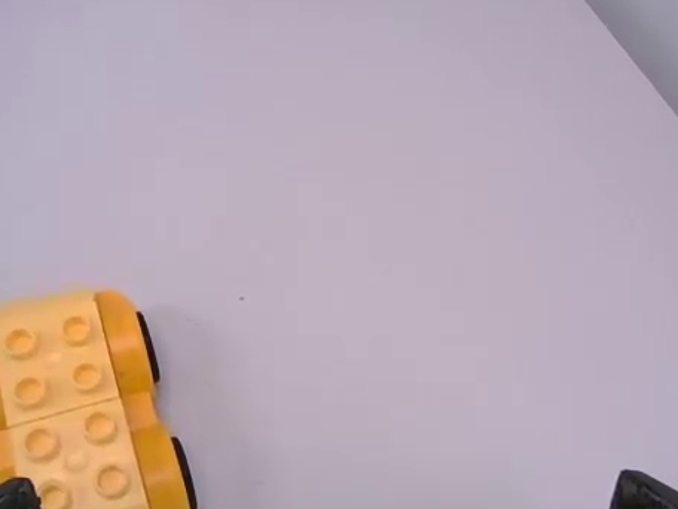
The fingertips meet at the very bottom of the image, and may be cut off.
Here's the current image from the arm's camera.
In this image, the depth of the yellow car is roughly 166 mm.
Taken left-right from the claw, the yellow car is located 71 mm left.
